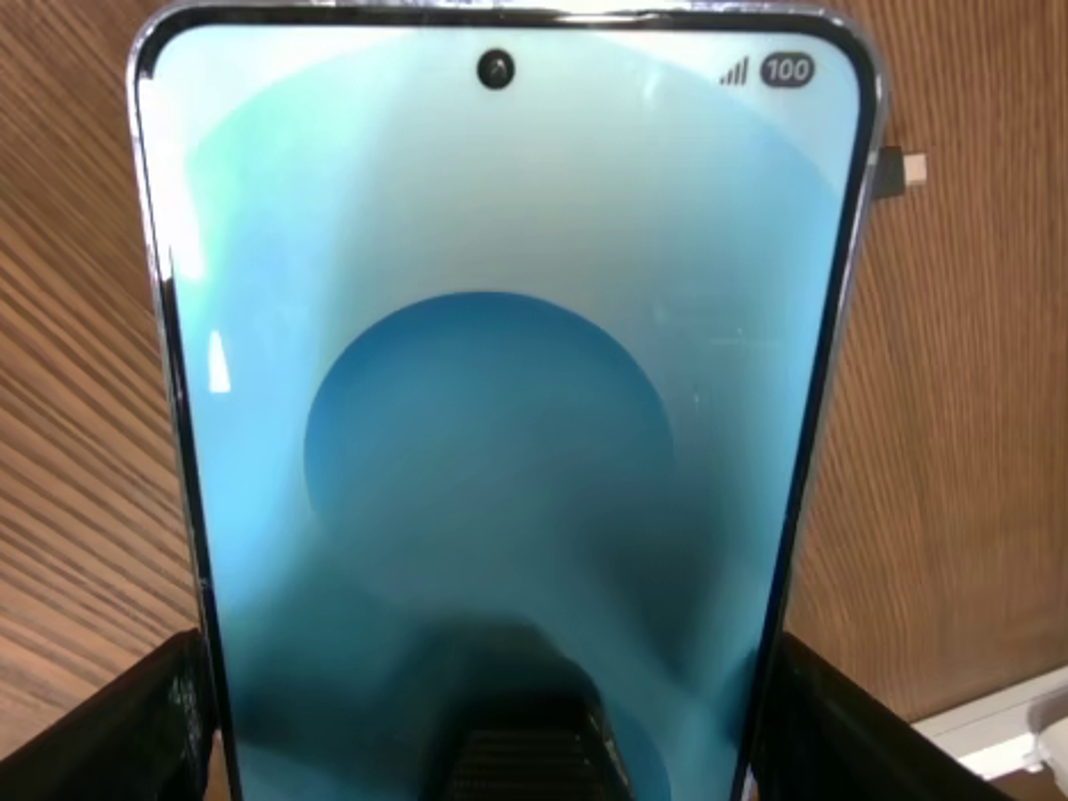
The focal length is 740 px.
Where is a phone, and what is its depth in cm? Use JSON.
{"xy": [503, 213], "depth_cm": 6.7}
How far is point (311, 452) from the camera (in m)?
0.08
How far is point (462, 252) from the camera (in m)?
0.07
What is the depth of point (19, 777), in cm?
5.9
